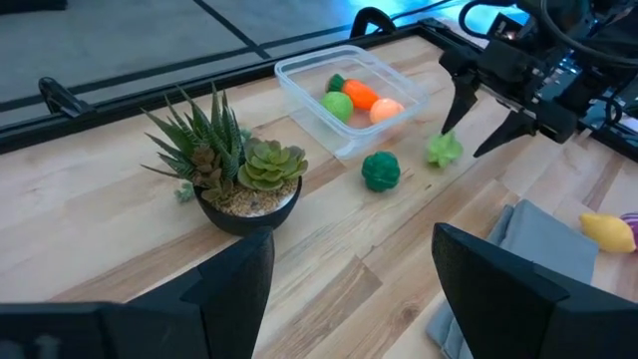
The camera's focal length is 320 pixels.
Find the depth of pixel column 365, row 166. Approximately 39.3 cm
Find the depth of pixel column 115, row 202. Approximately 32.9 cm
Find the depth of pixel column 361, row 240. Approximately 35.7 cm
Find the depth of pixel column 125, row 86. Approximately 179.3 cm
Find the depth of pixel column 141, row 282. Approximately 28.4 cm
Find the depth of pixel column 83, row 304. Approximately 3.6 cm
Pixel column 115, row 202 and pixel column 125, row 86: distance? Approximately 180.3 cm
